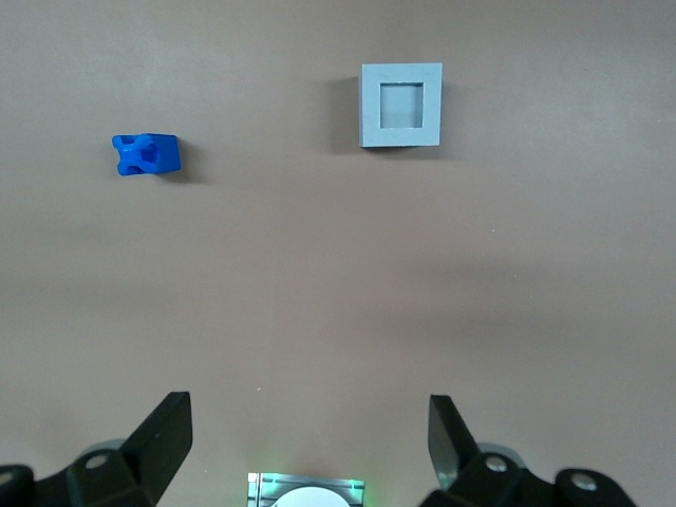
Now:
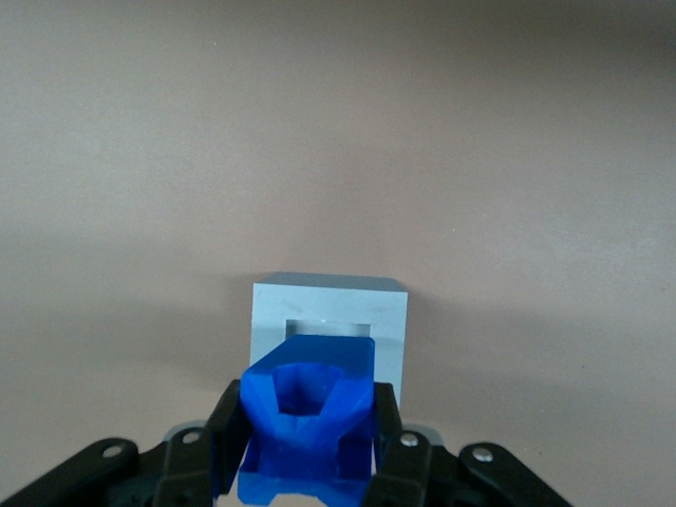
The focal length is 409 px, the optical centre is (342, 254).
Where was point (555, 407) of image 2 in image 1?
[523, 147]
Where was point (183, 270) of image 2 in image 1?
[303, 81]
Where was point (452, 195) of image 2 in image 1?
[461, 19]
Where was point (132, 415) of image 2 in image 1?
[281, 173]
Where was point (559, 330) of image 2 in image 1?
[525, 100]
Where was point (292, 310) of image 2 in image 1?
[383, 77]
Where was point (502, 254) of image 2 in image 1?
[491, 54]
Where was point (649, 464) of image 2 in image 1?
[576, 176]
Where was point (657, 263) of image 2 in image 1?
[584, 53]
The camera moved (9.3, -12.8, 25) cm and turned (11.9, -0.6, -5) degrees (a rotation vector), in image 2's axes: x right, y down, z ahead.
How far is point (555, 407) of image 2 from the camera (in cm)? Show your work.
In image 1: (523, 147)
Lens distortion: small
Without the rotation = (523, 147) rotated by (-11.9, 0.6, 5) degrees = (528, 250)
Shift in y = 250 − 407 = -157 px
Pixels from centre = 250 − 254 = -4 px
Depth = (focal length × move down − pixels from centre × move ahead) ÷ shift = (409 × (-12.8) − (-4) × 25) ÷ (-157) = (-5235.2 − (-100)) ÷ (-157) = -5135.2 ÷ (-157) = 32.7 cm
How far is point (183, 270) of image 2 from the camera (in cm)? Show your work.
In image 1: (303, 81)
Lens distortion: small
Without the rotation = (303, 81) rotated by (-11.9, 0.6, 5) degrees = (320, 172)
Shift in x = 320 − 183 = 137 px
Pixels from centre = 320 − 342 = -22 px
Depth = (focal length × move right − pixels from centre × move ahead) ÷ shift = (409 × 9.3 − (-22) × 25) ÷ 137 = (3803.7 − (-550)) ÷ 137 = 4353.7 ÷ 137 = 31.8 cm
